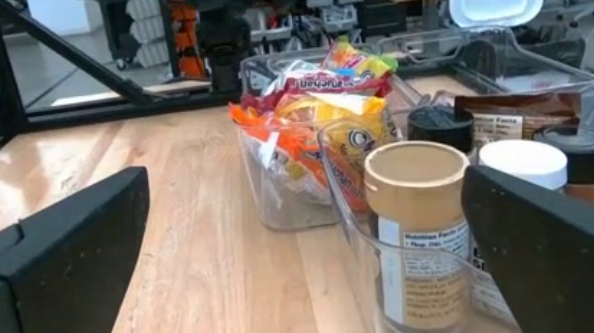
Quick one: lateral offset from the jaws to the brown pouch? A rough figure will do.
Answer:
Right 16 cm.
How far must I translate sideways so my jaws align with the bottle at pixel column 588, row 147? A rough figure will do.
Answer:
Right 18 cm.
How far ahead, along the approach direction, is the bottle at pixel column 588, row 147 from the gripper fingers? A rough figure will do.
Answer:
About 15 cm.
